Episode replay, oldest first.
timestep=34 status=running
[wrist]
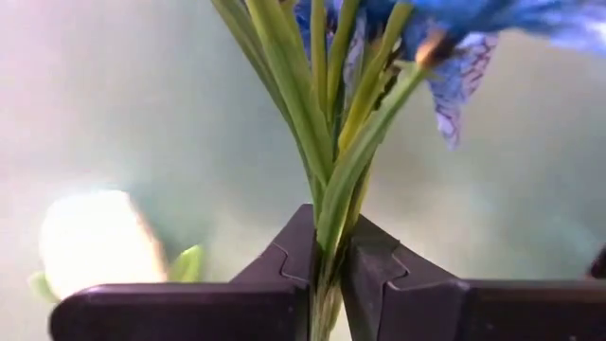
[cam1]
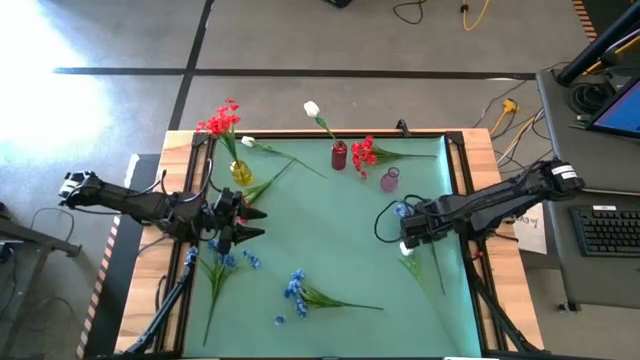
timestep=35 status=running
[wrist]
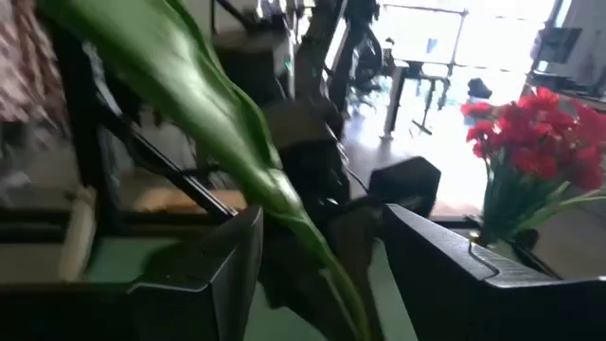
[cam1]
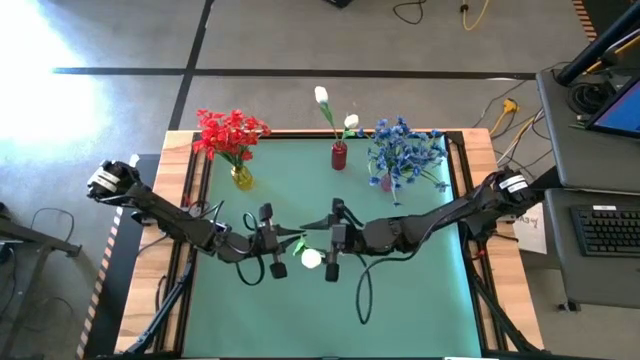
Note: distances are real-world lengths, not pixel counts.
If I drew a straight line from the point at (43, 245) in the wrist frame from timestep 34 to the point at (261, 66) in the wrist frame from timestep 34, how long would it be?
12.2 cm
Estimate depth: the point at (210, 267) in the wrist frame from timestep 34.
13.8 cm
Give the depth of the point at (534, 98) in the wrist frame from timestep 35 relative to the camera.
33.9 cm
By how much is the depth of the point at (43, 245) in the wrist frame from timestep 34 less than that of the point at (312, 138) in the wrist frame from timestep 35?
4.7 cm
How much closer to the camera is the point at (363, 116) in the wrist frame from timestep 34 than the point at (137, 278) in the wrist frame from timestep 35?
35.7 cm
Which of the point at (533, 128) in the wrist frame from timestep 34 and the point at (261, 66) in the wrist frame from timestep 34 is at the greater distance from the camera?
the point at (533, 128) in the wrist frame from timestep 34
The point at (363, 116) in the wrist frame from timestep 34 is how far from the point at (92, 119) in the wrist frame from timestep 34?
10.0 cm
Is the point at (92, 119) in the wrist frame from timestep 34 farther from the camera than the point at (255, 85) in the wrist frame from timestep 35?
no
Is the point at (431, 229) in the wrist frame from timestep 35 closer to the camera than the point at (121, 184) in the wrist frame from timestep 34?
yes
